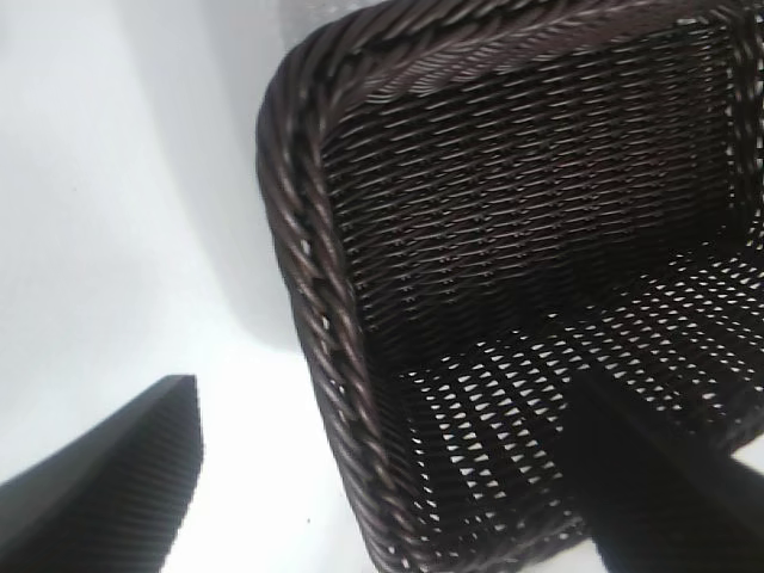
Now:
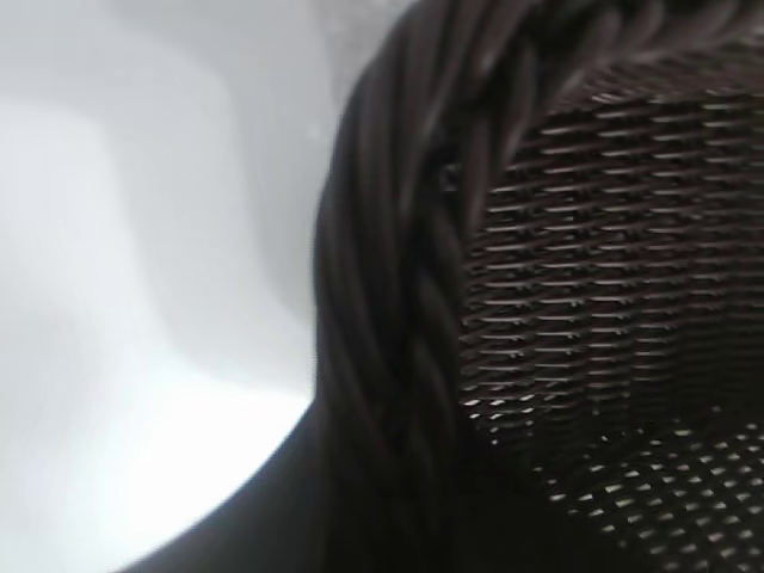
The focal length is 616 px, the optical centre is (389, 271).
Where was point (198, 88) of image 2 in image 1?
[249, 87]
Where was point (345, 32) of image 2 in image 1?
hidden
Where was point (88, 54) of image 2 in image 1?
[173, 59]
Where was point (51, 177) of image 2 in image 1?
[140, 149]
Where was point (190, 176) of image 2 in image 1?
[240, 152]
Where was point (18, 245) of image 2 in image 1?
[111, 200]
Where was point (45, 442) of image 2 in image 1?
[118, 360]
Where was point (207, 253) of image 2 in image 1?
[249, 212]
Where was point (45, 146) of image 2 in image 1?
[137, 125]
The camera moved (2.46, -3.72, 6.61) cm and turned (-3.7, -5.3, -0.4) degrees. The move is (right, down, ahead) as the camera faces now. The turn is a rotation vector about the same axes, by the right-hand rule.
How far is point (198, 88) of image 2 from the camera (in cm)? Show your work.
Match in image 1: (249, 87)
Lens distortion: small
Without the rotation = (249, 87) rotated by (3.7, 5.3, 0.4) degrees = (307, 45)
Parallax in x = 307 − 198 = 109 px
Pixels from centre = 307 − 389 = -82 px
Depth = (focal length × move right − pixels from centre × move ahead) ÷ parallax = (616 × 2.46 − (-82) × 6.61) ÷ 109 = (1515.36 − (-542.02)) ÷ 109 = 2057.38 ÷ 109 = 18.9 cm
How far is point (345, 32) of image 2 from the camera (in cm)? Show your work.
Match in image 1: hidden, so can't triangulate
Estimated depth ≈ 19.7 cm
